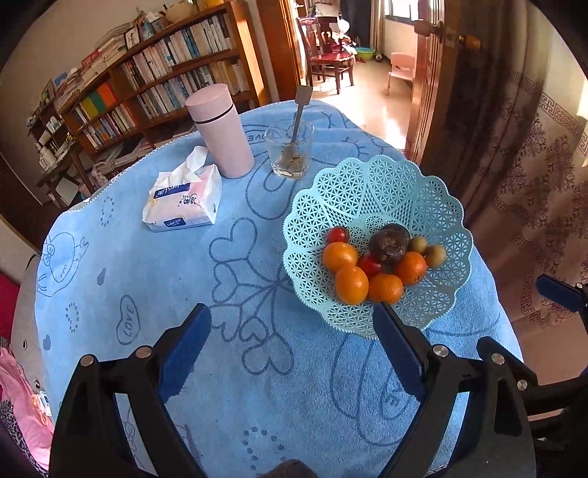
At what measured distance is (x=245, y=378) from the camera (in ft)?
0.716

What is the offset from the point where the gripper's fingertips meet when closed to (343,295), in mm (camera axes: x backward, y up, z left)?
(-88, -18, -52)

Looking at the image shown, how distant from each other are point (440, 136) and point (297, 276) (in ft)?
1.982

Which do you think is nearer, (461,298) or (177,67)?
(461,298)

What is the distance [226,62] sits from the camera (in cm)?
78.5

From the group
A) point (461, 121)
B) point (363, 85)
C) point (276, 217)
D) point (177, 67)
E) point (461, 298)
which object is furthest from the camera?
point (363, 85)

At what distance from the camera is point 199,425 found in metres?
0.189

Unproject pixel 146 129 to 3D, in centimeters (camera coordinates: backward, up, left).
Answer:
(-109.8, 72.6, 93.4)

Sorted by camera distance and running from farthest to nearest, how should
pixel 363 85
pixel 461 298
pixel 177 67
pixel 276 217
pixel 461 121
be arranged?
pixel 363 85
pixel 177 67
pixel 461 121
pixel 276 217
pixel 461 298

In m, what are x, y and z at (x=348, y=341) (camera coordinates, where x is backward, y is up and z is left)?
(-0.223, -0.106, -0.061)

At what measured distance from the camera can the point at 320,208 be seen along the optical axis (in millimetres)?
278

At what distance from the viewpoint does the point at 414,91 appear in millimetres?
1080

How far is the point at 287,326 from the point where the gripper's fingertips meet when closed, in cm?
12.5

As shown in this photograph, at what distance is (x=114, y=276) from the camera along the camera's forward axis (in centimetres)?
30.4

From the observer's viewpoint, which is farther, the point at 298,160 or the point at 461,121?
the point at 461,121

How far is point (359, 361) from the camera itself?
0.694 ft

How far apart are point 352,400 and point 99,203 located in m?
0.612

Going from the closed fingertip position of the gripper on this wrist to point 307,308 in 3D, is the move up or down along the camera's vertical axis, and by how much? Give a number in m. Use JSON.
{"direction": "down", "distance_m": 0.040}

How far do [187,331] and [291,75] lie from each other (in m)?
1.317

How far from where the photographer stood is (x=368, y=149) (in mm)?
340

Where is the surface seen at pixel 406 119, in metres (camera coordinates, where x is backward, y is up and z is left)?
(-1.662, 1.134, -1.052)

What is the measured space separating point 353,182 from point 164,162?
14.98 inches

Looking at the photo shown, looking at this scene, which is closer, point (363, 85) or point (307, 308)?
point (307, 308)

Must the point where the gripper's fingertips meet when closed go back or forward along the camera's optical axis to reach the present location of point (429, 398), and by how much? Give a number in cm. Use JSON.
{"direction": "back", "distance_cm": 8.3}

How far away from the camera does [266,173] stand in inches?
14.16

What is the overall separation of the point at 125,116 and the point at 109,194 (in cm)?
120.4

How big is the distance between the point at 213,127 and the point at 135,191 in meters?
0.254
